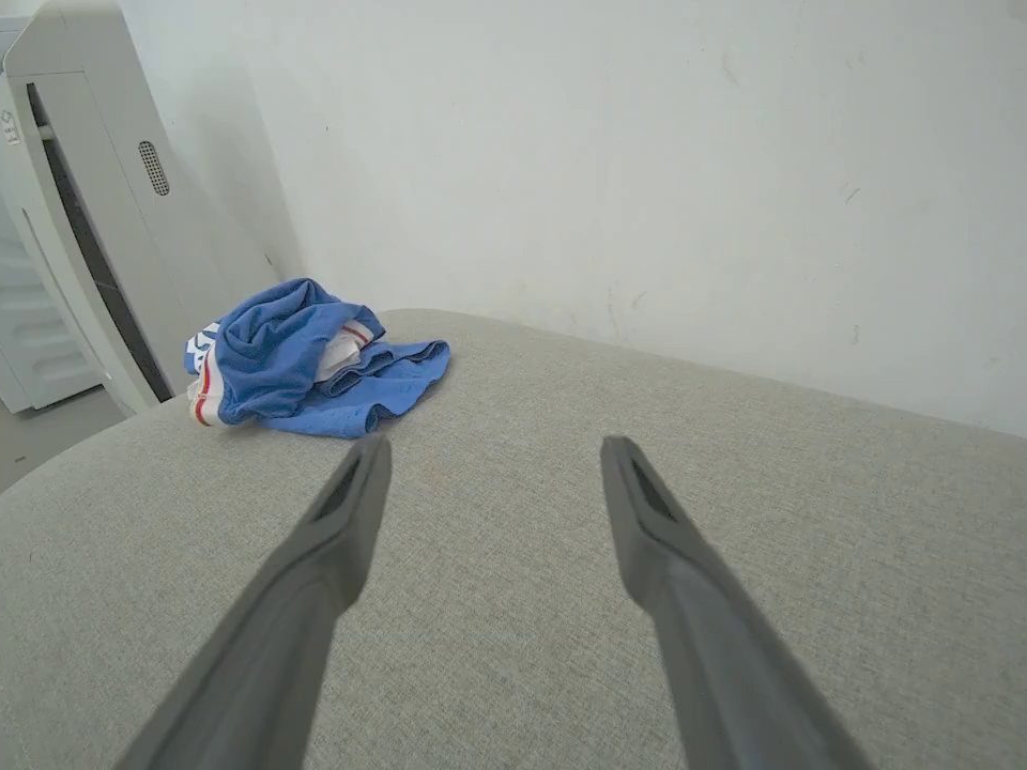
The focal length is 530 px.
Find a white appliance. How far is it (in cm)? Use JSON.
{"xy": [147, 263], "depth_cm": 89.6}
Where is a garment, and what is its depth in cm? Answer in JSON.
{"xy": [294, 365], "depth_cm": 40.7}
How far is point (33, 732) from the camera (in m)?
0.237
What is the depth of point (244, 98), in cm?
99.1
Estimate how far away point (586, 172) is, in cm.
60.9
